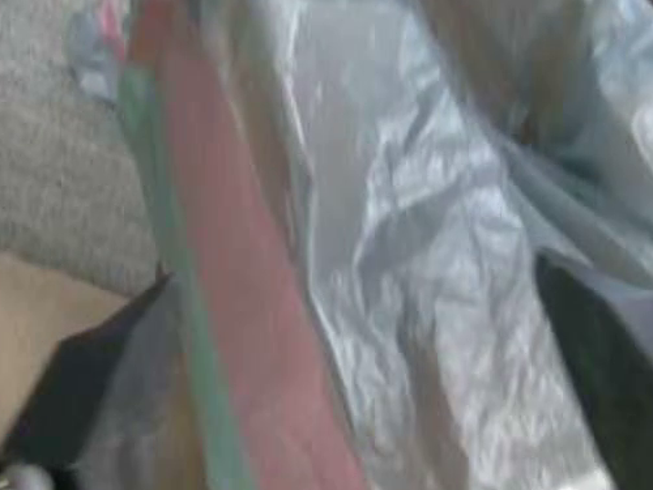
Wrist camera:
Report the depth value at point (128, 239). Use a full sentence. Seen from the camera, point (128, 239) lies at a depth of 68.7 cm.
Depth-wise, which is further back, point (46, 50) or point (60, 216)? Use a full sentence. Checking point (46, 50) against point (60, 216), the farther from the camera turns out to be point (46, 50).
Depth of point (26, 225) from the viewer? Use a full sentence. The estimated depth of point (26, 225) from the camera is 60.5 cm.
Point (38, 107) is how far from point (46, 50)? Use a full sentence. Going straight from point (46, 50) to point (38, 107) covers 9.6 cm.
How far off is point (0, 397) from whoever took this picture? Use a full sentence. From the lens, point (0, 397) is about 49.2 cm away.
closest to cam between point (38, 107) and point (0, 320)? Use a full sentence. Of the two, point (38, 107) and point (0, 320), the one nearest the camera is point (0, 320).
